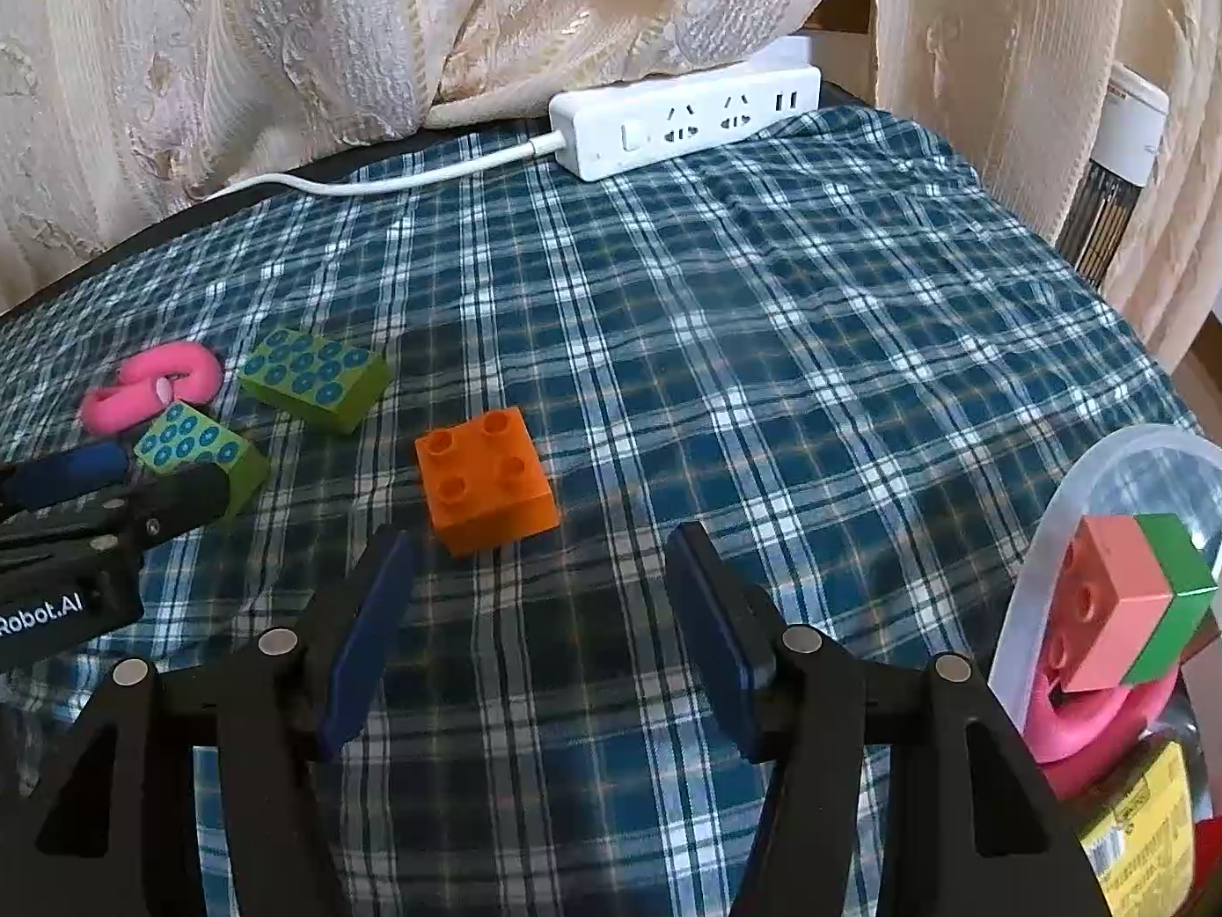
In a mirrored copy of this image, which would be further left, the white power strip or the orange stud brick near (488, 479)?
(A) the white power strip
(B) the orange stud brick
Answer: A
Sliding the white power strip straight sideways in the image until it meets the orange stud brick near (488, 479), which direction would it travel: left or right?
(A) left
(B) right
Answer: A
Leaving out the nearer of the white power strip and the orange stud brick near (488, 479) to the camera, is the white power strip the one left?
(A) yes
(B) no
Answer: A
